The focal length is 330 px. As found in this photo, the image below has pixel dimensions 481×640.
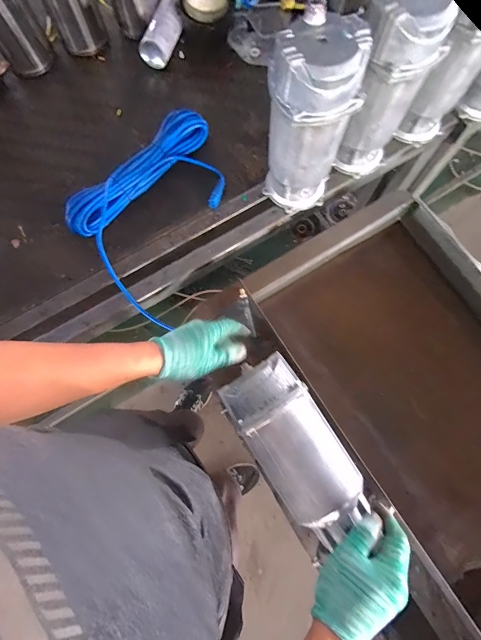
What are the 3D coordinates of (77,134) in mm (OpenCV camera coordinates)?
(-383, -436, 764)

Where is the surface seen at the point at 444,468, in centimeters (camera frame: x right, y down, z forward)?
(49.9, 36.4, 81.0)

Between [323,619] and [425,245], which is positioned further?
[425,245]

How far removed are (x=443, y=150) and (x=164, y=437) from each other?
3.130 ft

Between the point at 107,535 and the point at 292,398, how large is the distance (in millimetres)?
304

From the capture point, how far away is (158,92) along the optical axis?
0.805m

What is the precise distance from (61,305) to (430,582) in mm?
827

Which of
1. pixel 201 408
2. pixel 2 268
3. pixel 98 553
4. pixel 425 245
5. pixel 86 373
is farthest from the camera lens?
pixel 201 408

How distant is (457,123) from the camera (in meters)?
0.773

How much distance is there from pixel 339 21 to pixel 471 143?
1.748 metres

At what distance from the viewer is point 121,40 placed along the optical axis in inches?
32.76

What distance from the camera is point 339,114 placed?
48.1 cm

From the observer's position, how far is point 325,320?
107.3cm

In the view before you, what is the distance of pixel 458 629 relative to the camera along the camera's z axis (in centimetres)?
52.1

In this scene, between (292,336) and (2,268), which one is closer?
(2,268)

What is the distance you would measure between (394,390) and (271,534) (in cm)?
74.5

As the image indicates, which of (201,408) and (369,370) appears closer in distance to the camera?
(369,370)

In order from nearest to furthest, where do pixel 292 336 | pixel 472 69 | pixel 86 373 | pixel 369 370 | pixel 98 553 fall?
pixel 98 553
pixel 86 373
pixel 472 69
pixel 369 370
pixel 292 336

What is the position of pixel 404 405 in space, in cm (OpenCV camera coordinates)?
(45.9, 23.9, 92.3)

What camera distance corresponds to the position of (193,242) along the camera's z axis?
69.2 centimetres

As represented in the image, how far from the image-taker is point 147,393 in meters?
1.390

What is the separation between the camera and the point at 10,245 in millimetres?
699

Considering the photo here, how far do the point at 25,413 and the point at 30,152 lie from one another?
2.205 feet
